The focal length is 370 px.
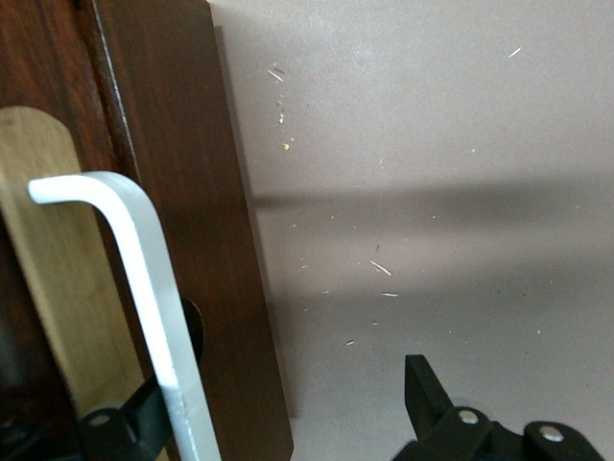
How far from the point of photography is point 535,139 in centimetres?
21.2

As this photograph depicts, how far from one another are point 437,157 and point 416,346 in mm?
133

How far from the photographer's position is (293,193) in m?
0.254

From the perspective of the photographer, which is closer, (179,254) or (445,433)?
(445,433)

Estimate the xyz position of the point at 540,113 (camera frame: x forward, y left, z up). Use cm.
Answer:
(20.8, -13.0, 6.8)

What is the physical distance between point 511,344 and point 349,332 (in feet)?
0.362

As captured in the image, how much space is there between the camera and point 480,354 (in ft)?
0.846

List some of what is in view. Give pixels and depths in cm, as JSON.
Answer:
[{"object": "drawer", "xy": [181, 192], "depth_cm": 17.7}]

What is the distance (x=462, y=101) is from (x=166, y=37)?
0.163 meters

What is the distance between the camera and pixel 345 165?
24.0 cm

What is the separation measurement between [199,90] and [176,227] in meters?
0.084

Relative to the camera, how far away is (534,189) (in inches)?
8.65

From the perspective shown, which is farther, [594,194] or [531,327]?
[531,327]

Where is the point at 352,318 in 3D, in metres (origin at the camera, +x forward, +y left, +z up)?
(0.271, -0.031, -0.061)

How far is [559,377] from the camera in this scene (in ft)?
0.820

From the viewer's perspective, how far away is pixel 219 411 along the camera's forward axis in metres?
0.193

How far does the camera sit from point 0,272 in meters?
0.105
